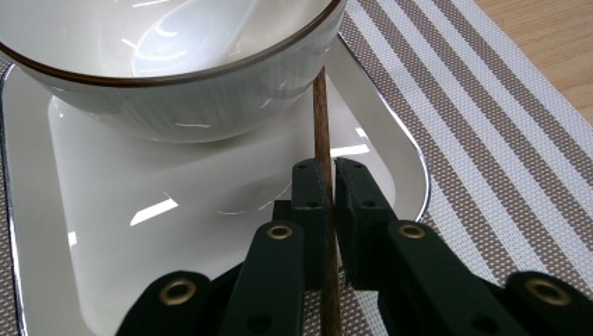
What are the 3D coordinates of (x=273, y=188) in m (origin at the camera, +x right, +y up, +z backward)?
(-0.010, -0.009, -0.133)

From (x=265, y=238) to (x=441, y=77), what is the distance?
14.6 cm

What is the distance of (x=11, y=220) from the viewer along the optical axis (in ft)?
0.34

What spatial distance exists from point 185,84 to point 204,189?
0.220 feet

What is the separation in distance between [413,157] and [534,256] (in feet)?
0.22

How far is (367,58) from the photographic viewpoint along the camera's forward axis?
6.69 inches

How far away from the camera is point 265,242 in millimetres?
68

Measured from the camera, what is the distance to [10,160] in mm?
116

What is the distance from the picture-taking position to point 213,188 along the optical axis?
0.431ft

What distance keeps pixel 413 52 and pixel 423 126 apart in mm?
50

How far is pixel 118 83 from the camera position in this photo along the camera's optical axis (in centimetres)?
7.0

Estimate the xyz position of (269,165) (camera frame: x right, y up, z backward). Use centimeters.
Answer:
(-1.2, 0.1, -13.7)

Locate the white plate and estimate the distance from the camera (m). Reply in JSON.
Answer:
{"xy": [140, 210], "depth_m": 0.126}

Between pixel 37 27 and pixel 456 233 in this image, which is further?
pixel 456 233

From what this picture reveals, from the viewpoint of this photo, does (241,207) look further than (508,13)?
No

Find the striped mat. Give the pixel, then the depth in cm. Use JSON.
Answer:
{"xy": [490, 140], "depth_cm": 15.1}

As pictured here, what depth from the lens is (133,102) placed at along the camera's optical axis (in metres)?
0.08

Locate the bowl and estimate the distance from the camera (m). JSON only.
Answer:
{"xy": [210, 105], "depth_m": 0.081}

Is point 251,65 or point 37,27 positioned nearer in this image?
point 251,65

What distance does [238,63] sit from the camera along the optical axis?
7.3cm
